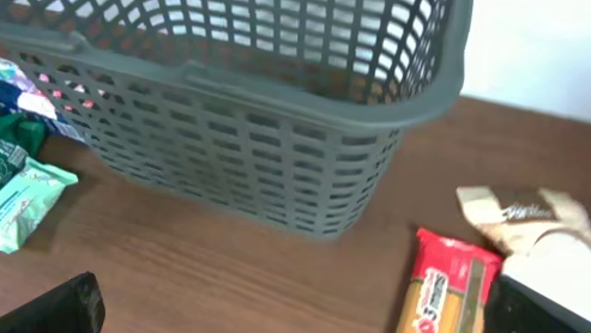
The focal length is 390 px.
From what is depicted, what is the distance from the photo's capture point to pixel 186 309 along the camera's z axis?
44.4 cm

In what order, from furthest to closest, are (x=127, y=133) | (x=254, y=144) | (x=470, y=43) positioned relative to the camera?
(x=470, y=43), (x=127, y=133), (x=254, y=144)

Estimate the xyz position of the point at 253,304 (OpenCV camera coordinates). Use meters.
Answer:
(-0.048, 0.157, 0.448)

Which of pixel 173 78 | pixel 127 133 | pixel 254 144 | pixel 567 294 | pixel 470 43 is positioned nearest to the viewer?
pixel 173 78

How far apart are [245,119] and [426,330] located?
286mm

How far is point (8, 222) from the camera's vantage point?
0.47 m

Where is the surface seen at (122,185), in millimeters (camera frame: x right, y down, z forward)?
(-240, 26, 540)

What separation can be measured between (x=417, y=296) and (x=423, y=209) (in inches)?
5.31

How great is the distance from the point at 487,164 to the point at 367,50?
0.24m

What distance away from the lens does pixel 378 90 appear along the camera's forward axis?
555 mm

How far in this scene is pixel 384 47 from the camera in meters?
0.50

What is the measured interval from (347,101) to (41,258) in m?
0.46

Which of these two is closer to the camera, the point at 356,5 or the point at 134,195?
the point at 356,5

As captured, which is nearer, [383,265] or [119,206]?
[383,265]

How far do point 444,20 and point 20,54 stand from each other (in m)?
0.36

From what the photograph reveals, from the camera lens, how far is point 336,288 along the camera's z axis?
460 millimetres

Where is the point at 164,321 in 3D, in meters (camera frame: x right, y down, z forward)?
(-0.145, 0.172, 0.436)

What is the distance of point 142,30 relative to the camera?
1.778ft

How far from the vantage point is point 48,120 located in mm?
555

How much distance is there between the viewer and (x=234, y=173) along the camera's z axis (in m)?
0.38

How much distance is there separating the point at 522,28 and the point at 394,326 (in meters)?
0.44

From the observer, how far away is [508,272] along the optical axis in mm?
439

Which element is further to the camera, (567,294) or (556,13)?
(556,13)
